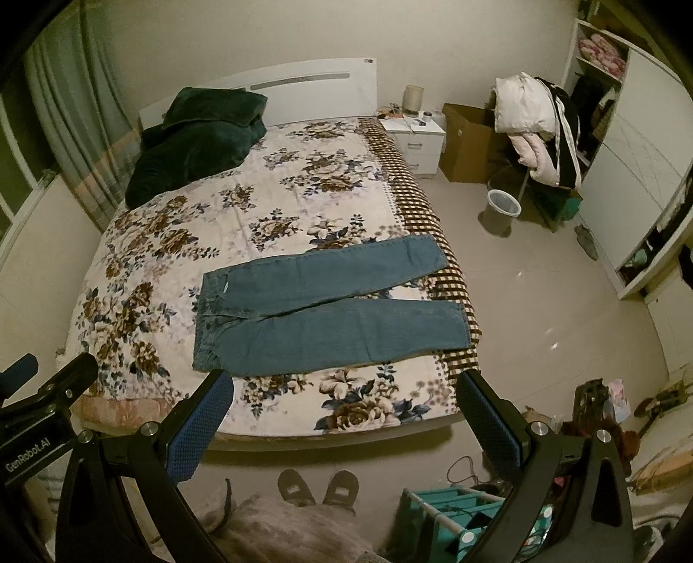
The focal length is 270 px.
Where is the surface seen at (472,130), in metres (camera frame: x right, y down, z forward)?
(0.920, -1.164, 1.482)

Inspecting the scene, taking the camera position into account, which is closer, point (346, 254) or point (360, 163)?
point (346, 254)

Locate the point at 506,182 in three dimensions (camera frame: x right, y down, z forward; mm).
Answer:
(1353, -916, 1774)

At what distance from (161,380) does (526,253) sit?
6.595ft

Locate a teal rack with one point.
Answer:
[455, 516]

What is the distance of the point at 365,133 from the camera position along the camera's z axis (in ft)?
4.249

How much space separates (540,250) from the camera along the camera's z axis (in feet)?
4.933

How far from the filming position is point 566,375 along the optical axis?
103.7cm

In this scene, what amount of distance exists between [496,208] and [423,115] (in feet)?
2.868

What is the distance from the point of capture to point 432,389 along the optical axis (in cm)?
58.8

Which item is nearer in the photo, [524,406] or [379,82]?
[524,406]

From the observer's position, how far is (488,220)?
5.199ft

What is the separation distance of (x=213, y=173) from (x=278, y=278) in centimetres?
77.5

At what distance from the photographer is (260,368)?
607 mm

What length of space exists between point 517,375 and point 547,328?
0.396 metres

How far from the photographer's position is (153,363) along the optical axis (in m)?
0.587

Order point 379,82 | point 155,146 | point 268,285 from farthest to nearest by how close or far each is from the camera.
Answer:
point 379,82, point 155,146, point 268,285

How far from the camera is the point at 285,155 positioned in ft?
3.728
